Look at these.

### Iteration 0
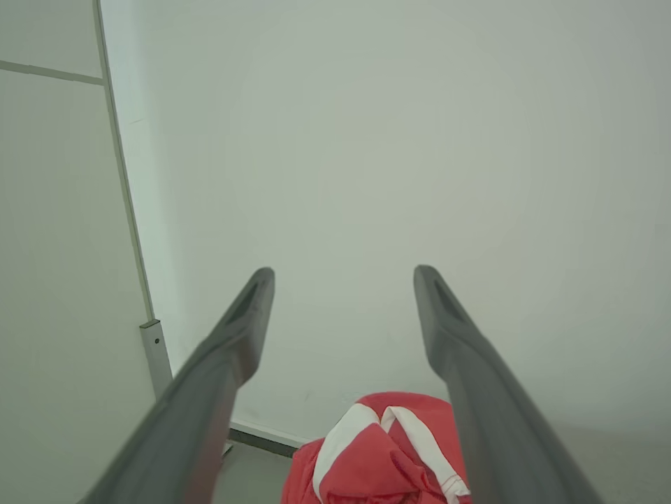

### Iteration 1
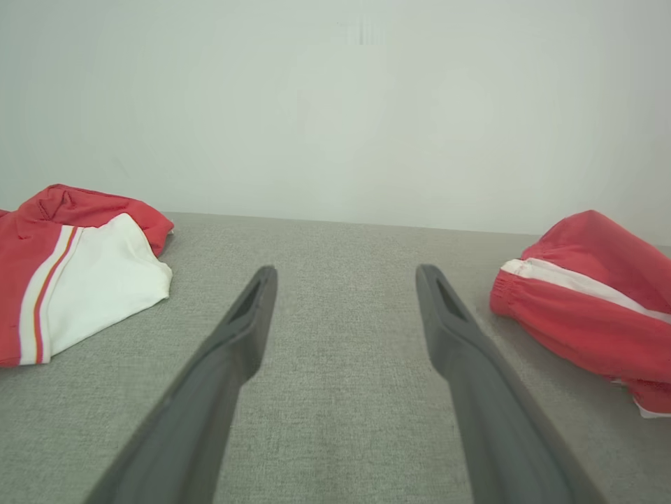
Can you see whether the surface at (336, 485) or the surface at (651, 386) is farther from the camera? surface at (651, 386)
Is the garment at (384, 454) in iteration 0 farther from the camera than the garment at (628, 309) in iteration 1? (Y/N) Y
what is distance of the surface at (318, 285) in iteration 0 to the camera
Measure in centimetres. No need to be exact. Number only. 68
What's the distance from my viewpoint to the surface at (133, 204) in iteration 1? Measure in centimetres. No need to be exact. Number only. 36
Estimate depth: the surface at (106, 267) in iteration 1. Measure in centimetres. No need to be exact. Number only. 29
